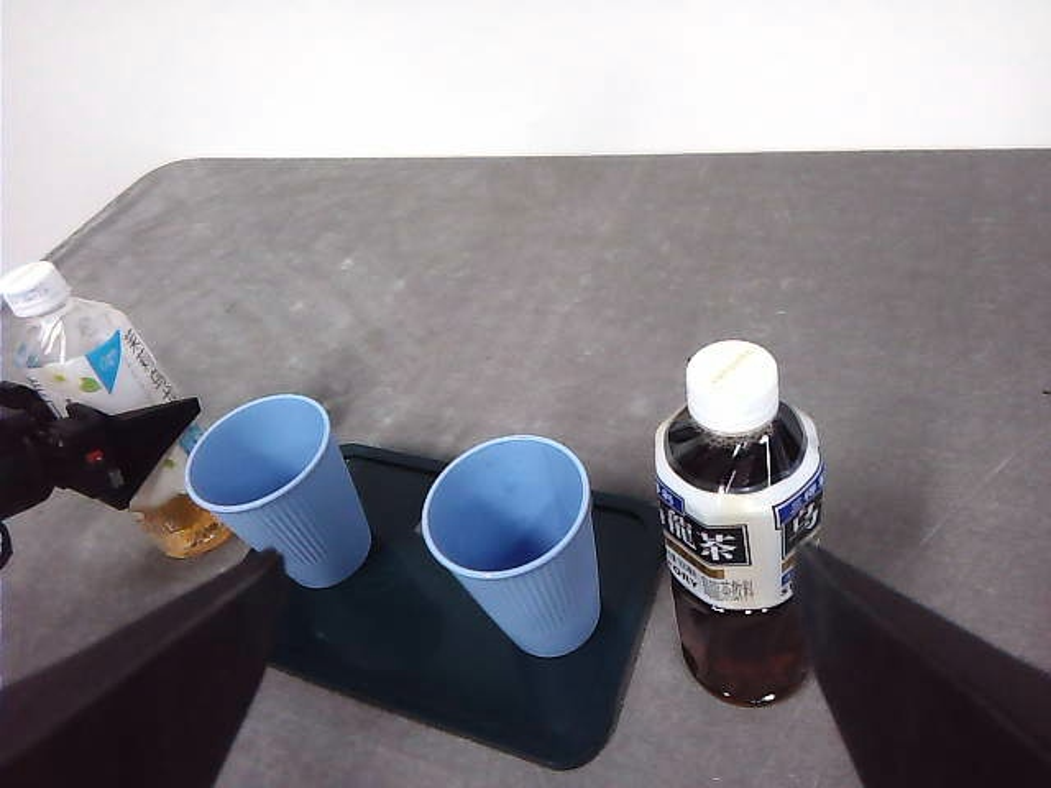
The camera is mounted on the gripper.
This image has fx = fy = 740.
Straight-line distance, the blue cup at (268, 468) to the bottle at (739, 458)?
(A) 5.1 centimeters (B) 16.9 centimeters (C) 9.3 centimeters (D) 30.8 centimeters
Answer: D
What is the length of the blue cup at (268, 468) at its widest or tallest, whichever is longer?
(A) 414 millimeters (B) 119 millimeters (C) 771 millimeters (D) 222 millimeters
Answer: B
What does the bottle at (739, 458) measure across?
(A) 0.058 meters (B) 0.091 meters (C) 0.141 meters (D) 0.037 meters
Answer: A
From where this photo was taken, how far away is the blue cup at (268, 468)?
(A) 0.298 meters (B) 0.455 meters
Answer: B
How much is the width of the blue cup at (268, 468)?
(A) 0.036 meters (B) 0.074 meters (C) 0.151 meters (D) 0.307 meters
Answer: B
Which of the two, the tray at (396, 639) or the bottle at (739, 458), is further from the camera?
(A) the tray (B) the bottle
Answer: A
